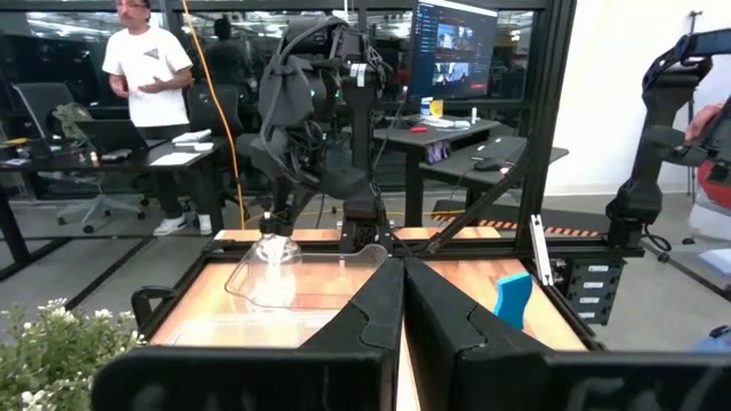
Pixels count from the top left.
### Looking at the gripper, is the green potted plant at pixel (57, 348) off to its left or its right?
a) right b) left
b

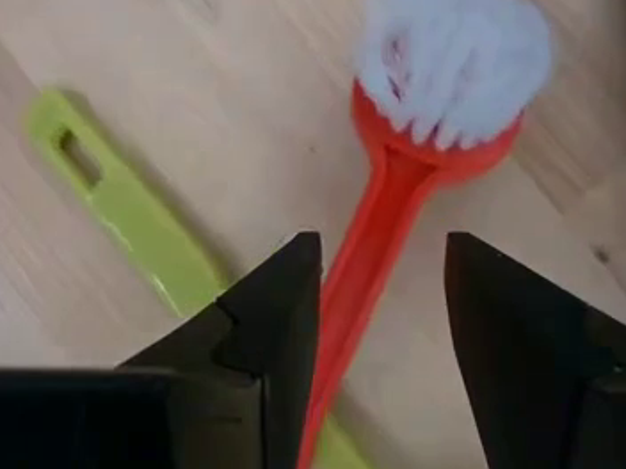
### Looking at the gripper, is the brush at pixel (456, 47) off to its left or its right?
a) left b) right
b

